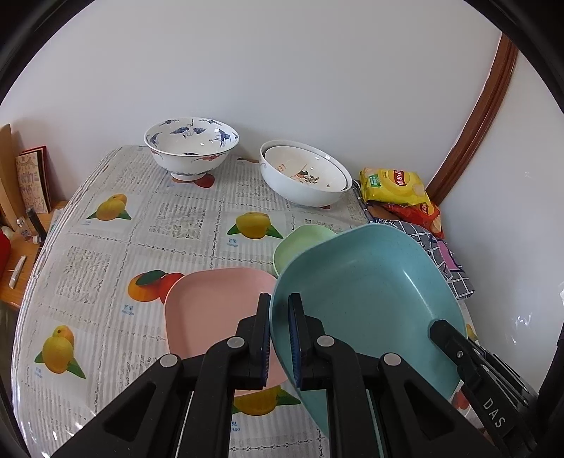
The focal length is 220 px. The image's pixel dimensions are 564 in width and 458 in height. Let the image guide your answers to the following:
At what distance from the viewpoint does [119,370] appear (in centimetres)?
15.5

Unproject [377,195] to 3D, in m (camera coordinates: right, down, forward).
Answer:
(0.233, -0.118, 0.465)

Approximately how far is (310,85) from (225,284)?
0.44 metres

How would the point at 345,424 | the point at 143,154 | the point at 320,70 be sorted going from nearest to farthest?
1. the point at 345,424
2. the point at 320,70
3. the point at 143,154

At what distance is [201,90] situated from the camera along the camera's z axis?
1.168ft

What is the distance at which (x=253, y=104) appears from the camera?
40.4 centimetres

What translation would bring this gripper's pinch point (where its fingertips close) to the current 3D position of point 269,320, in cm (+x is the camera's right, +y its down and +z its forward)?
(-0.4, 0.0, -3.3)

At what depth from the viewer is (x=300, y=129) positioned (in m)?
0.47

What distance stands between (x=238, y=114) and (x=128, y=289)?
41.1 centimetres

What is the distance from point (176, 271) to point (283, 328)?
0.645 feet

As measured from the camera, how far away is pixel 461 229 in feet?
1.73

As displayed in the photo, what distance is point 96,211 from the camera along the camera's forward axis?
0.861 feet

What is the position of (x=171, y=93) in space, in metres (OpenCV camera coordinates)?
(-0.234, -0.330, 0.344)

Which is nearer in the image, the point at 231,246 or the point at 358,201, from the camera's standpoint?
the point at 231,246

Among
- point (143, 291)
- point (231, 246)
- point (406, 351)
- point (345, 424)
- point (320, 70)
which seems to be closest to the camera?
point (345, 424)

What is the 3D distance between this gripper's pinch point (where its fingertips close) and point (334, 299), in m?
0.04

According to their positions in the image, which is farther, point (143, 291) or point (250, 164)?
point (250, 164)

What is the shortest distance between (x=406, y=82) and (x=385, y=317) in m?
0.57

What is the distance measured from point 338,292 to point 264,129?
43.7 centimetres

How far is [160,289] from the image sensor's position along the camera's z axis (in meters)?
0.23

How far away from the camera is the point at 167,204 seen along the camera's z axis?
0.32 m

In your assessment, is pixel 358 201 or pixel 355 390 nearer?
pixel 355 390

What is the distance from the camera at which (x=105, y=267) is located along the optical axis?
0.22 metres

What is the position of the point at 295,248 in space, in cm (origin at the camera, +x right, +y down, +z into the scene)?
(2.6, 0.5, 33.2)

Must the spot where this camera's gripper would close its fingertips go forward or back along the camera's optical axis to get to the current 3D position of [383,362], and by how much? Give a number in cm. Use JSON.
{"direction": "back", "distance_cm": 6.7}

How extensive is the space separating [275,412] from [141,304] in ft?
0.64

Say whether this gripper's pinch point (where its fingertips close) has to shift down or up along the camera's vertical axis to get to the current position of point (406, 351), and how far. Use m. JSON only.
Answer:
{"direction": "down", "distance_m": 0.046}
